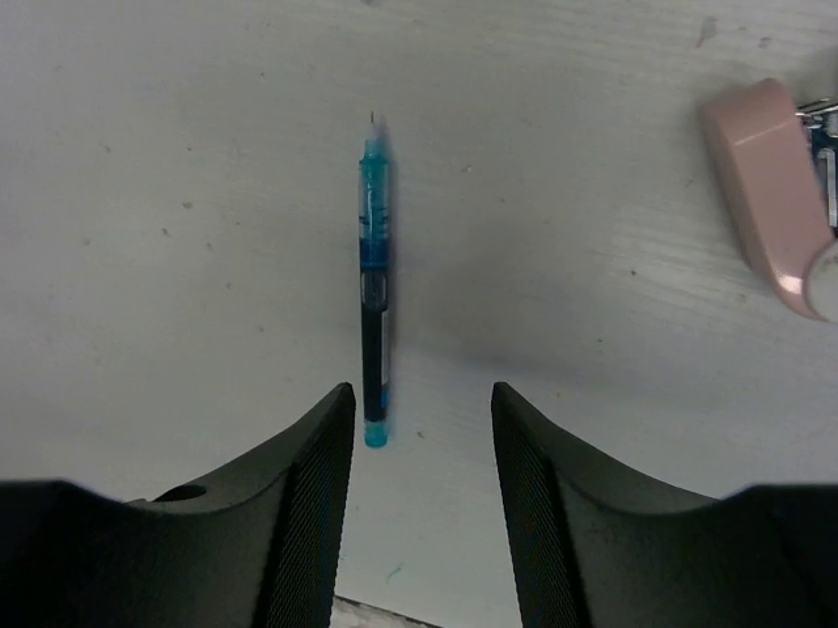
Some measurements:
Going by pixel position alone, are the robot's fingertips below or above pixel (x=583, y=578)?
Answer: above
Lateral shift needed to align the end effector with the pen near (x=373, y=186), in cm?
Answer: left by 1.6 cm
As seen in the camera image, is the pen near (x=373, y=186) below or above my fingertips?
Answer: above
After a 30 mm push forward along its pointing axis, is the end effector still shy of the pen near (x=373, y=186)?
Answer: yes
